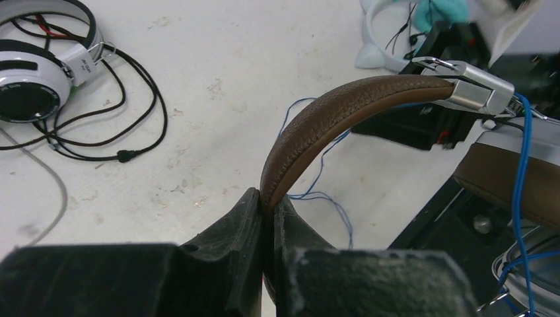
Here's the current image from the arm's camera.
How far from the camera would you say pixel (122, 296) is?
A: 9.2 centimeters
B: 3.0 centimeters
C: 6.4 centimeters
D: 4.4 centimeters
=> B
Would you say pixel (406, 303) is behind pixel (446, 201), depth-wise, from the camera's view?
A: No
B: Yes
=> A
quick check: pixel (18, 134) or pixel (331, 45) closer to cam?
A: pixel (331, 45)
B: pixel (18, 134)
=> B
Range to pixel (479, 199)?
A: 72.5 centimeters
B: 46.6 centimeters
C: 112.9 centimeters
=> B
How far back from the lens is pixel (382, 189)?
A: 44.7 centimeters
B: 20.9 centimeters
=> A
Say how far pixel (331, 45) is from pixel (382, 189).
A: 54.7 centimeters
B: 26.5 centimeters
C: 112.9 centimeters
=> B
